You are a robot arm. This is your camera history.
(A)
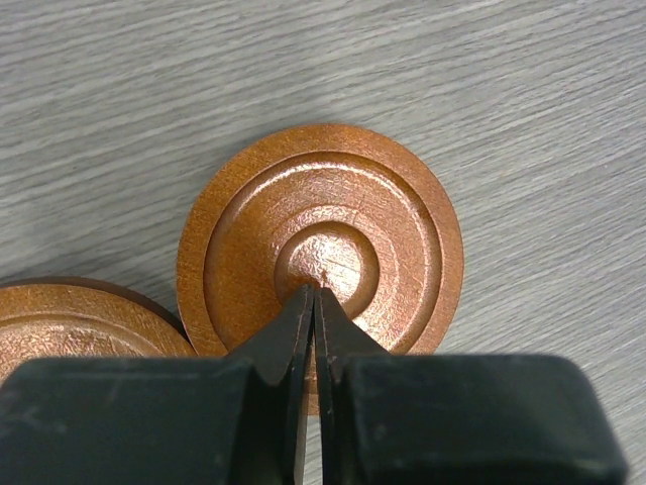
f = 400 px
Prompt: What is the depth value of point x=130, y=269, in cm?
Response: 13.9 centimeters

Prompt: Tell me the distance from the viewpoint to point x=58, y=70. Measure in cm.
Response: 12.5 centimeters

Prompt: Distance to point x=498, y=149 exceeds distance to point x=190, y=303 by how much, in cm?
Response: 3.1 centimeters

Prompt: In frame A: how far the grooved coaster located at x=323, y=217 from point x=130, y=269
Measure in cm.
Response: 7.0 centimeters

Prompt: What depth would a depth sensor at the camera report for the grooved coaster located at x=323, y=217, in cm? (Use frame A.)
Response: 14.2 centimeters

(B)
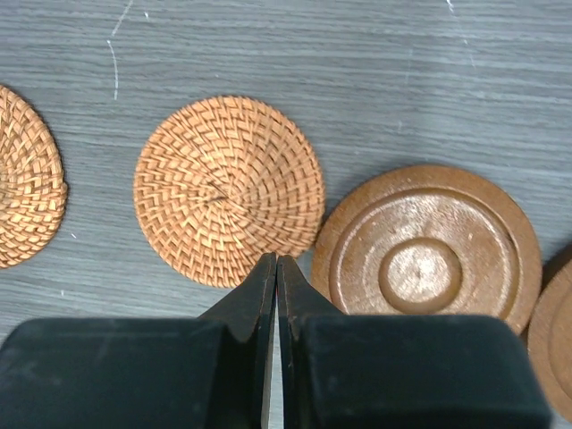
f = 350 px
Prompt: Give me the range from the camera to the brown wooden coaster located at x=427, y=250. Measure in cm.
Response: 17.2 centimeters

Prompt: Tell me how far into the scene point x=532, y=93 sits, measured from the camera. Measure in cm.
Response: 16.1 centimeters

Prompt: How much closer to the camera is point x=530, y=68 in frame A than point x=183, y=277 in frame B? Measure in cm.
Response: 2.8 centimeters

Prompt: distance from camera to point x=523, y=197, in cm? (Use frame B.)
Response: 16.9 centimeters

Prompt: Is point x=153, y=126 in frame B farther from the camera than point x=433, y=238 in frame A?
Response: Yep

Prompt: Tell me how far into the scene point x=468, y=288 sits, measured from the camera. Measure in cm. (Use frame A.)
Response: 17.4 centimeters

